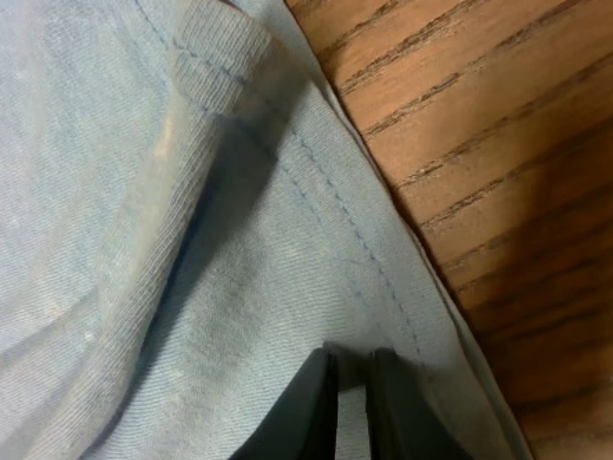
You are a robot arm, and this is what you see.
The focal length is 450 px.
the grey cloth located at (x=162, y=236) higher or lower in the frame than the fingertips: higher
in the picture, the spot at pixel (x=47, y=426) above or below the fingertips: below
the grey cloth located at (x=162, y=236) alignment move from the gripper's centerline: left: 1.7 in, up: 0.9 in
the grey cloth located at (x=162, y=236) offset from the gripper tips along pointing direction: 0.7 in
